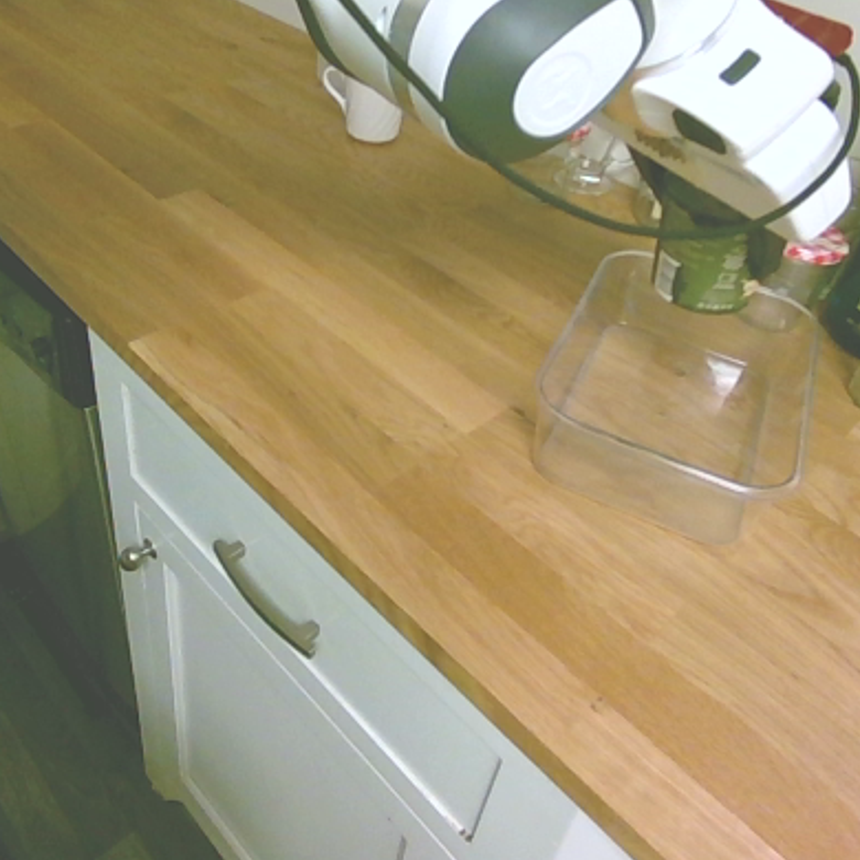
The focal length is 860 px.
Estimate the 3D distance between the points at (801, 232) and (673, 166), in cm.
9.9
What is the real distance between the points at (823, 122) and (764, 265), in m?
0.145
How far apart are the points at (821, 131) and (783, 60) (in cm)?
4.1
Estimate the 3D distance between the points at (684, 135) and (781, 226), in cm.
7.9
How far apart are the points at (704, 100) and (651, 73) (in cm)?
2.9
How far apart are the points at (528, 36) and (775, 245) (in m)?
0.274
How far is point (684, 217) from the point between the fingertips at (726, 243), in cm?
3.7
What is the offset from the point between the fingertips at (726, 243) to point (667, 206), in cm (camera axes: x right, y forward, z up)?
-4.0, 0.5, 2.7
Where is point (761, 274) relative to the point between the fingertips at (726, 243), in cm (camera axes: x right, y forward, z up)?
0.6, -4.3, -2.5
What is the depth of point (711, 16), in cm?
41.3
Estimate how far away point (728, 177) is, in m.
0.480
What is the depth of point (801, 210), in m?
0.445
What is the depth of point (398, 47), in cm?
39.4
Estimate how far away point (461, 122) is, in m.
0.381
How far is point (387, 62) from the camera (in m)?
0.407
